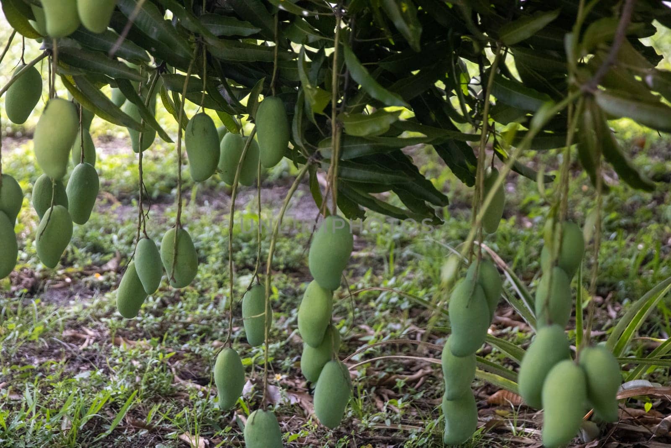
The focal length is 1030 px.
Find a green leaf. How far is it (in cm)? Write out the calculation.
Location: (526, 27)
Edges: (499, 39), (560, 11)
Size in the image = sqrt((560 - 499)**2 + (39 - 11)**2) = 67 px
Actual size ~ 10.2 cm
Distance = focal length * actual size / size in the image = 1030 * 10.2 / 67 = 156.8 cm
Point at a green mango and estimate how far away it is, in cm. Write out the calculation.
Location: (542, 362)
Edges: (524, 400), (558, 325)
Size in the image = sqrt((558 - 524)**2 + (400 - 325)**2) = 82 px
Actual size ~ 11.1 cm
Distance = focal length * actual size / size in the image = 1030 * 11.1 / 82 = 139.4 cm
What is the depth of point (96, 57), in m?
1.798
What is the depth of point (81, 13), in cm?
141.9
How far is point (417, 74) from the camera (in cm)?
178.6
